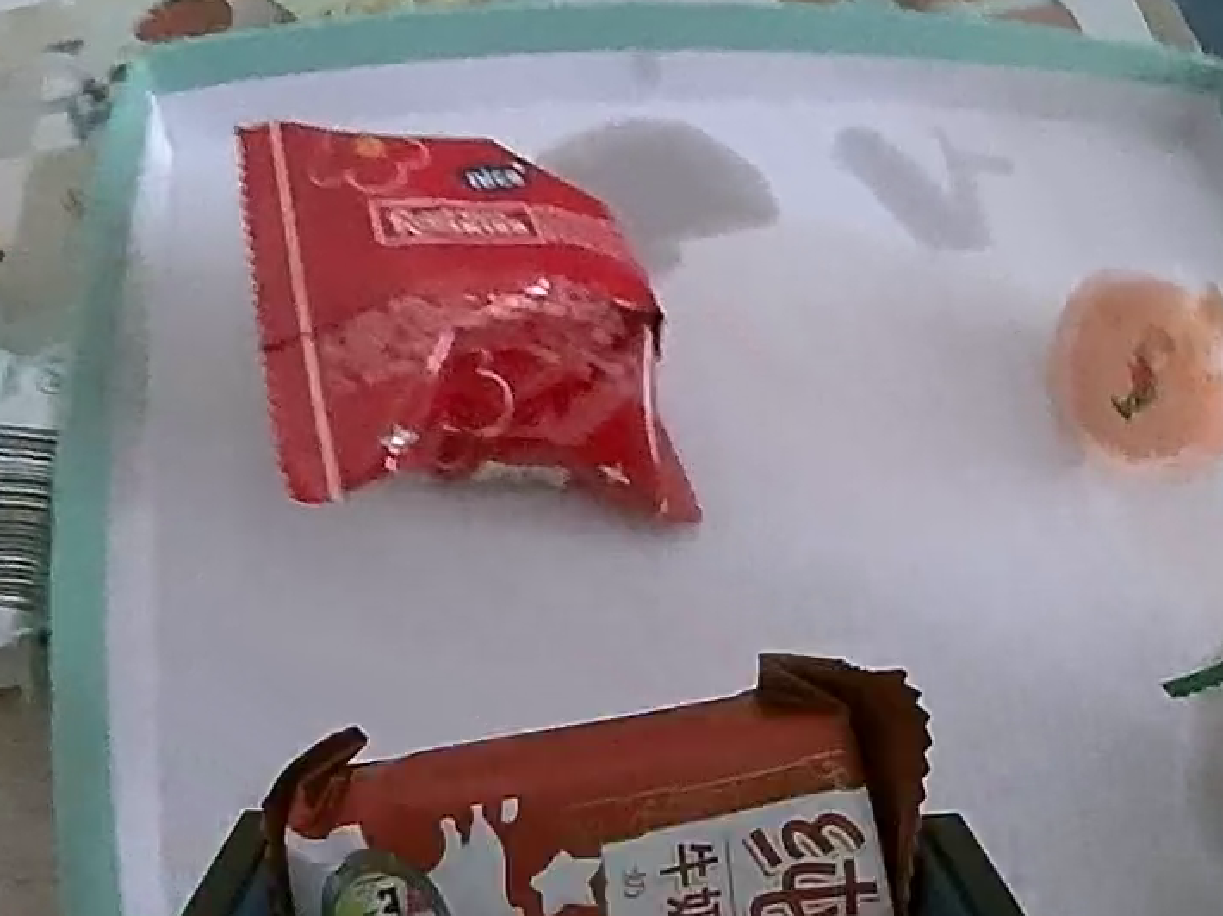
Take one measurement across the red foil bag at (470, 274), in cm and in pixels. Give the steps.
Real span ≈ 6.0 cm
Edges: (458, 481), (478, 139)
Span in the image = √((478 − 458)² + (481 − 139)²) = 343 px
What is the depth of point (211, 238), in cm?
21.2
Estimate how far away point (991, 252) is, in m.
0.23
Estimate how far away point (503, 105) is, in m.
0.23
